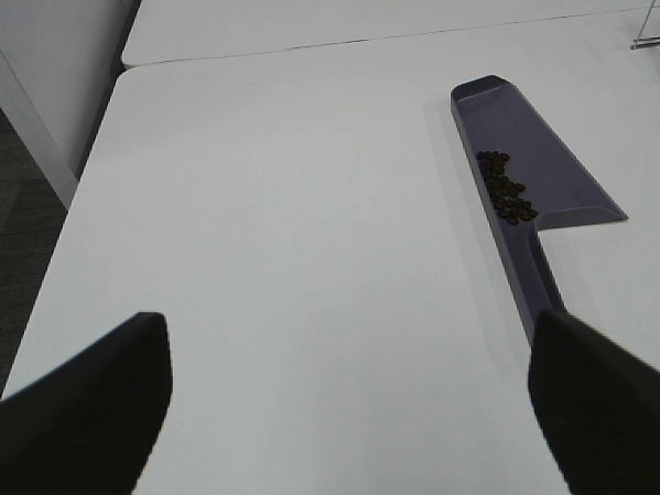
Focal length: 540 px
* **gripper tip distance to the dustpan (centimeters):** 43.3
